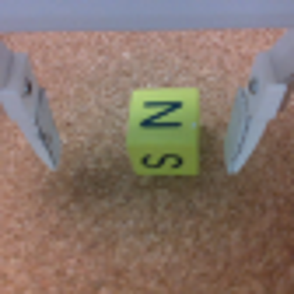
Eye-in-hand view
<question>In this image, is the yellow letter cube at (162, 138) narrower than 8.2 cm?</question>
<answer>yes</answer>
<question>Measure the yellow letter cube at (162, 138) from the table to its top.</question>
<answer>roughly 3.4 cm</answer>
